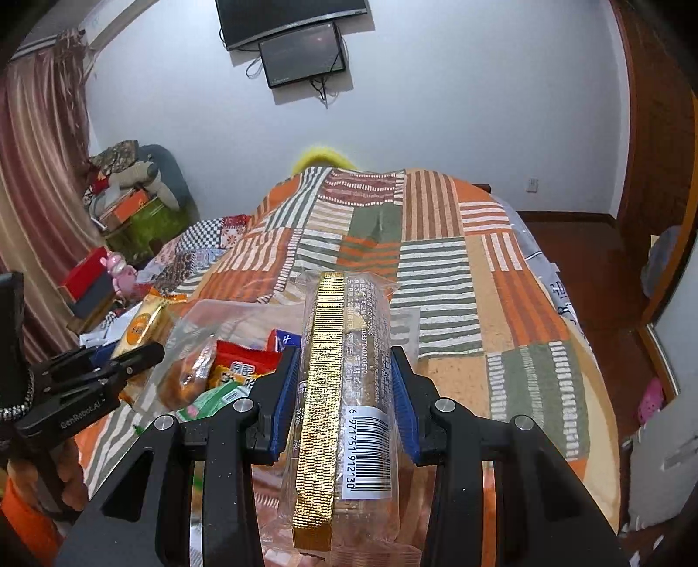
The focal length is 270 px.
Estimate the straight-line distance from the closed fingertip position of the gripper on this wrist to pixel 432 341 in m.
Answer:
0.195

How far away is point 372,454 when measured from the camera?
7.8 cm

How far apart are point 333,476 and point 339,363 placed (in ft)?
0.142

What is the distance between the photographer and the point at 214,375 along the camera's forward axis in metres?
0.219

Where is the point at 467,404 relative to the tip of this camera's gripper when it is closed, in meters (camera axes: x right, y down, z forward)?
(0.105, 0.061, 0.066)

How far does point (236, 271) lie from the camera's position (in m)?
0.492

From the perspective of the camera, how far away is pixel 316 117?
1.197 m

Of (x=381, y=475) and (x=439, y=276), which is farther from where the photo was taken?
(x=439, y=276)

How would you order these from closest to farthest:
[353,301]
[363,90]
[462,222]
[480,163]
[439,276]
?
[353,301] < [439,276] < [462,222] < [363,90] < [480,163]

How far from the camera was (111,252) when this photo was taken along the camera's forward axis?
2.626 feet

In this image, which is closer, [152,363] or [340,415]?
[340,415]

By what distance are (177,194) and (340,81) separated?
3.761ft

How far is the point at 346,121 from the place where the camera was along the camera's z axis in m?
1.205

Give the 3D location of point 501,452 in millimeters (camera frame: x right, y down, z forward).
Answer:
(48, 49, 60)

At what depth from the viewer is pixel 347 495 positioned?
6.7 centimetres

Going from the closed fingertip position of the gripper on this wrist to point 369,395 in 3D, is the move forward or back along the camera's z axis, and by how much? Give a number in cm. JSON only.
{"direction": "back", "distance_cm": 3.6}

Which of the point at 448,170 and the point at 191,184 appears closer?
the point at 448,170

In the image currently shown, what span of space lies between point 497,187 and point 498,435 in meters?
1.671

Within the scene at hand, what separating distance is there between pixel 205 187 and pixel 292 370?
5.844 feet

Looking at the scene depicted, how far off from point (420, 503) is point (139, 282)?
114.8 cm

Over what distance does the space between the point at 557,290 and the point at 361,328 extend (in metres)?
0.479

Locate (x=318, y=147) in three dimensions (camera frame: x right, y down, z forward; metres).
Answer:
(-0.126, -0.766, 1.310)

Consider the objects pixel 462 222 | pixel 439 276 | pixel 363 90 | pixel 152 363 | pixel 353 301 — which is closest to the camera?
pixel 353 301

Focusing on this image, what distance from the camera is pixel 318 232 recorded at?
519 millimetres

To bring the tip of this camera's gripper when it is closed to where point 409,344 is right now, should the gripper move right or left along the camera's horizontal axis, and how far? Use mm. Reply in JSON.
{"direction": "right", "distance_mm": 49}

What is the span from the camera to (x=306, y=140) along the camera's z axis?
1.289 meters

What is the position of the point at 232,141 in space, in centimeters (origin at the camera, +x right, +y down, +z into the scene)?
(-63.0, -85.2, 129.6)
